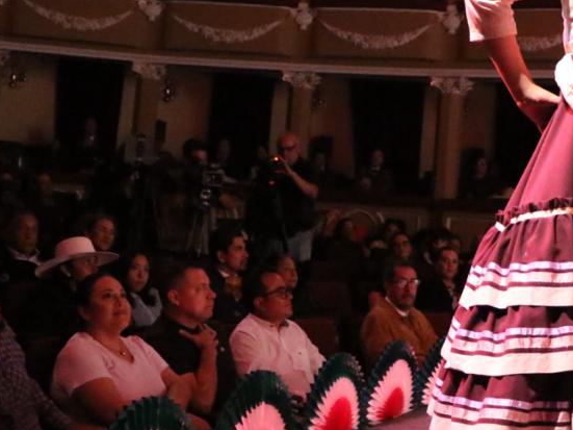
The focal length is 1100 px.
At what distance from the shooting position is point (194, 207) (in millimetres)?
10376

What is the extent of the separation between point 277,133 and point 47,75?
3.27m

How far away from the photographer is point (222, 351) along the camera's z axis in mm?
4225

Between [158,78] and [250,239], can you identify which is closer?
[250,239]

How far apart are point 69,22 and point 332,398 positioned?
11.9 m

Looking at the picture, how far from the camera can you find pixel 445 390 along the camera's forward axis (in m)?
2.13

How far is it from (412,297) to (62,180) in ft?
29.9

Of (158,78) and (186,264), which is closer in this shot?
(186,264)

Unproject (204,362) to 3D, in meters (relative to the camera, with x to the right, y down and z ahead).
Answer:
(-0.28, 0.51, 3.93)

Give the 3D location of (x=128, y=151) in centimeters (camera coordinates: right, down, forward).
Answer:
(-175, -71, 1249)

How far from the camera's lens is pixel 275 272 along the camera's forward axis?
4.27 metres

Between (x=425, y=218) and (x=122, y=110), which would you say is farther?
(x=122, y=110)

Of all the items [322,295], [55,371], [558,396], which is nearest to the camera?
[558,396]

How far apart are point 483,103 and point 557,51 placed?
224 cm

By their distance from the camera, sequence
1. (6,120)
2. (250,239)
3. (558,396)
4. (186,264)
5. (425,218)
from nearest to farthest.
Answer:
(558,396)
(186,264)
(250,239)
(425,218)
(6,120)

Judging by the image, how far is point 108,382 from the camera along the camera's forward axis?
3378 millimetres

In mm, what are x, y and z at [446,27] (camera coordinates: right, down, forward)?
(1965, -2300, 13381)

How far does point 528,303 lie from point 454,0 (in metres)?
11.8

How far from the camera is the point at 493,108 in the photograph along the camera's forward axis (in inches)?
575

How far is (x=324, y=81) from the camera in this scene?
1521cm

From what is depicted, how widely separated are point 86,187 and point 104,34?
2.46 m

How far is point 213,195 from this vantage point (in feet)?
32.8

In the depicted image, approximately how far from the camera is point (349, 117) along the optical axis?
602 inches
